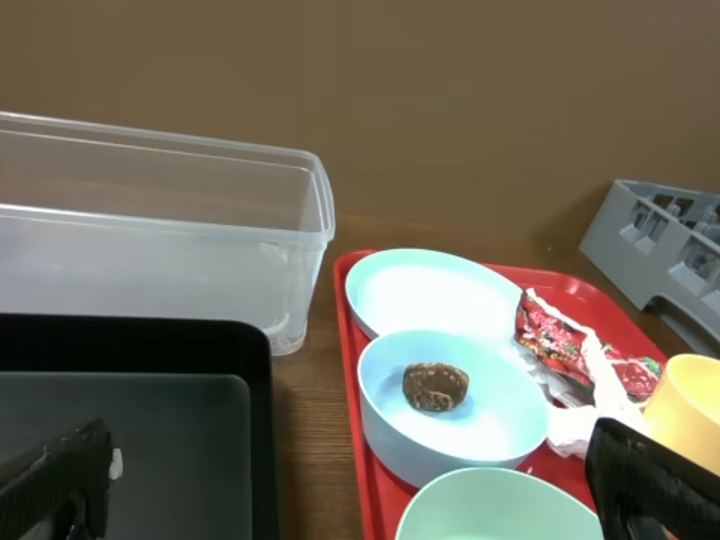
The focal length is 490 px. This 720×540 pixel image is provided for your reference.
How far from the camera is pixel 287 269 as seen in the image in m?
0.337

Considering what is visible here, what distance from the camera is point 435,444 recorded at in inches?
12.47

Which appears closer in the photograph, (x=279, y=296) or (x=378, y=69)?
(x=279, y=296)

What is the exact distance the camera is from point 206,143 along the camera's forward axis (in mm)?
453

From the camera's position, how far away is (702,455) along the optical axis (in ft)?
0.878

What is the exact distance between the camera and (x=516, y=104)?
580 mm

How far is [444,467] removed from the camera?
263 mm

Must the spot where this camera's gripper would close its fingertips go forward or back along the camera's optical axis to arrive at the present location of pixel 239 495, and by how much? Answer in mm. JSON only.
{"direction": "forward", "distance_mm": 169}

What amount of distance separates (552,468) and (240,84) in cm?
47.6

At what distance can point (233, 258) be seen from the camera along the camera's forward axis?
1.063ft

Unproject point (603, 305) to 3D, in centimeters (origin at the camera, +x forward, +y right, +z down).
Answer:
(51.2, 25.6, 3.7)

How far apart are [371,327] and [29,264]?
242 millimetres

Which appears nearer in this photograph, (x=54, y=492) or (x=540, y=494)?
(x=54, y=492)

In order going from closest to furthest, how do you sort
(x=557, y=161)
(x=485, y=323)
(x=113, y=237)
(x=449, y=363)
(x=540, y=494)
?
(x=540, y=494), (x=113, y=237), (x=449, y=363), (x=485, y=323), (x=557, y=161)

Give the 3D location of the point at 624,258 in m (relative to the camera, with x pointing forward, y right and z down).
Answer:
(0.577, 0.314, -0.013)

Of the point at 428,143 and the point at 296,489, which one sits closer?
the point at 296,489

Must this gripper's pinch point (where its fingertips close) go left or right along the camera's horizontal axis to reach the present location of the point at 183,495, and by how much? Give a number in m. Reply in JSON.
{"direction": "left", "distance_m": 0.092}

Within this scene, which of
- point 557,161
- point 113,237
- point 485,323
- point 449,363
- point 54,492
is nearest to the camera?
point 54,492

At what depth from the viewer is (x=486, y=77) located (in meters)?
0.559

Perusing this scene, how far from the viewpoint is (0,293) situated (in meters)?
0.317

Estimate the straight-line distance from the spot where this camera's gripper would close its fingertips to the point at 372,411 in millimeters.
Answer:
190

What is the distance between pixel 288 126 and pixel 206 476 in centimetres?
40.9

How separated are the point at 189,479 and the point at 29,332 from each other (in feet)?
0.459

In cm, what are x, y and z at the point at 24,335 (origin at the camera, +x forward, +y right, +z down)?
(29.8, -20.9, 4.1)

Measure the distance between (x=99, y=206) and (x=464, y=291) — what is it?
36.6 centimetres

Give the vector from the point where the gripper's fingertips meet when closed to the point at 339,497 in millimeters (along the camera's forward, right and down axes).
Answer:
(182, -10, 96)
